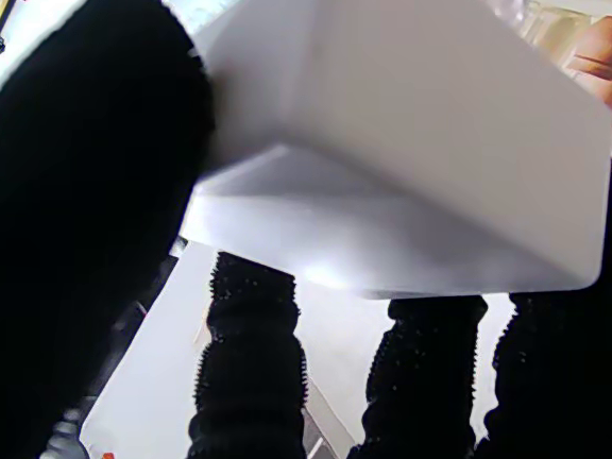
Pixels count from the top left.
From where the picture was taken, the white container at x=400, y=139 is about 7.7cm away.
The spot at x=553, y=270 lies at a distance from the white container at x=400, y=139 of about 3.8cm.
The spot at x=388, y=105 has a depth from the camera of 7.7cm.
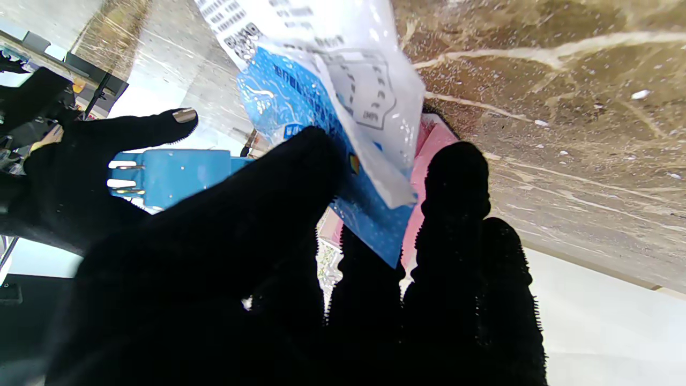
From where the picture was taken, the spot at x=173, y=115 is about 20.4cm away.
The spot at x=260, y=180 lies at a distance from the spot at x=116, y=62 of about 56.4cm.
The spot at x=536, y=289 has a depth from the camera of 51.6cm.
